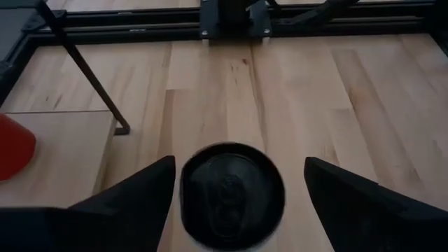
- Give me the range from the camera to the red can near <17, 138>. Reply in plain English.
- Along the camera's viewing axis, the red can near <17, 138> is 0.223 m out.
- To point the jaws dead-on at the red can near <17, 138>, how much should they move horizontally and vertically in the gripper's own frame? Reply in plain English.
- To center the red can near <17, 138> on the tool axis, the gripper moves 0.217 m left and 0.031 m down.
